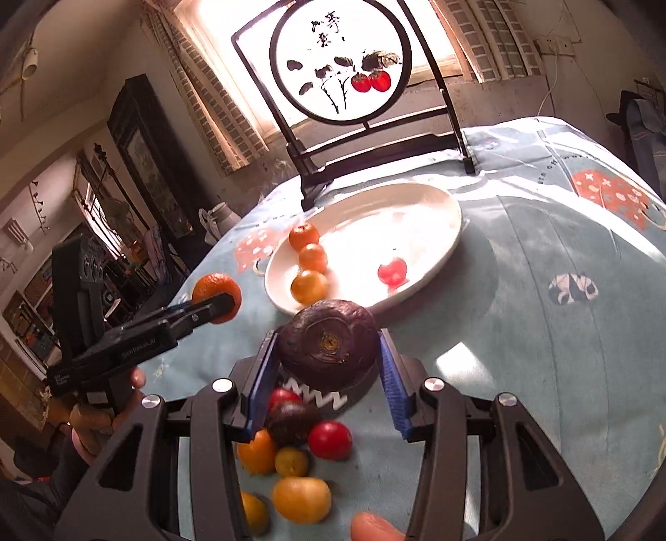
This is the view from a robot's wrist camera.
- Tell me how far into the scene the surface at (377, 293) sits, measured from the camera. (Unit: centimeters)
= 25.1
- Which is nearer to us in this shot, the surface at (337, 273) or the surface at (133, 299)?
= surface at (337, 273)
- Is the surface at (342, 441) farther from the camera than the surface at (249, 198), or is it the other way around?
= surface at (249, 198)
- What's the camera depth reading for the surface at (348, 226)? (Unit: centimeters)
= 38.6
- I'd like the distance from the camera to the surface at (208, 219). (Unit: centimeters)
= 121.1
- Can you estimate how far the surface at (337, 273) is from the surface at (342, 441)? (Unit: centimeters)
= 20.0
